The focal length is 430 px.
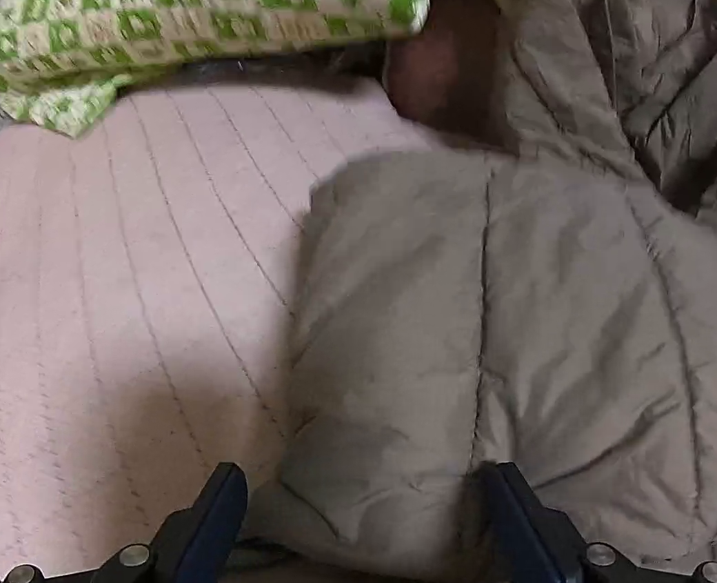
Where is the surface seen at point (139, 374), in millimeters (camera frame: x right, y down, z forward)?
(-104, 36, 180)

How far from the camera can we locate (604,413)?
0.339 ft

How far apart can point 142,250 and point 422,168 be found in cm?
17.0

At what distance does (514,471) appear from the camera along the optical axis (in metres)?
0.09

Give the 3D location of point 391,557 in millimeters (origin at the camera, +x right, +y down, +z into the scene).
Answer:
(8, 68, 94)

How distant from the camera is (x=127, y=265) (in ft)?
0.75

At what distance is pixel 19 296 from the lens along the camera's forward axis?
211mm

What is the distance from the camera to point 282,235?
247mm

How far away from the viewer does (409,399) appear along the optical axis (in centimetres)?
11.3

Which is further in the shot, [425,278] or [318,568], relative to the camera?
[425,278]

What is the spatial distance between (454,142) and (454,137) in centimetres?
1.2

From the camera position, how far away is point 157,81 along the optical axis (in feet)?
1.26

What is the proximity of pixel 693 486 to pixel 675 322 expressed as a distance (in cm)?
5.5

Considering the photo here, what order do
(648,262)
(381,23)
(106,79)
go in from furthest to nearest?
(106,79) > (381,23) > (648,262)

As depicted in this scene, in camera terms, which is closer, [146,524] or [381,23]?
[146,524]

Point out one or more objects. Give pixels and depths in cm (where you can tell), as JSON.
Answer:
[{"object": "green-and-white crocheted pillow", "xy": [205, 1]}, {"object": "large grey-beige padded hooded jacket", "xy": [577, 325], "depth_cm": 12.4}, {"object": "pink quilted mattress", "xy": [60, 312], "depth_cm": 20.4}]

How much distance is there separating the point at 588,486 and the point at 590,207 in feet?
0.38

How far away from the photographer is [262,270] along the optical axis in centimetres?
22.7
